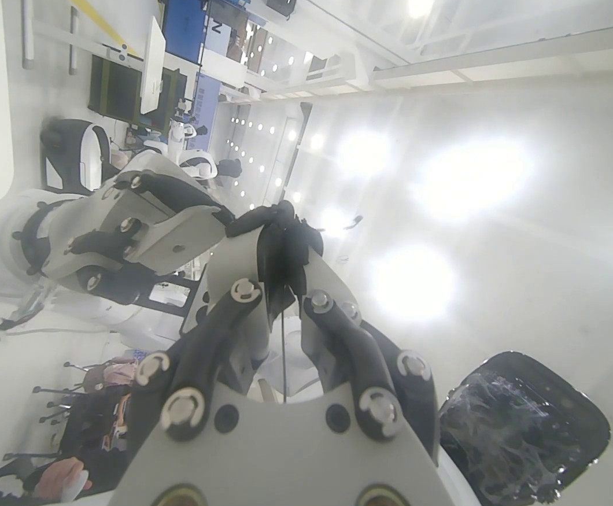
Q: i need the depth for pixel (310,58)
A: 6.22 meters, roughly.
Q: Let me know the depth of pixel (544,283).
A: Close to 3.48 meters.
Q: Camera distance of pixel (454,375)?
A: I'd estimate 4.07 meters.
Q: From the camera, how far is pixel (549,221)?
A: I'd estimate 3.46 meters.
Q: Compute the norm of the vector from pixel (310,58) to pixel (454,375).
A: Around 7.33 meters, point to point.
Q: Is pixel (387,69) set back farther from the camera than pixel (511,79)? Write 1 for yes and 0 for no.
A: 1
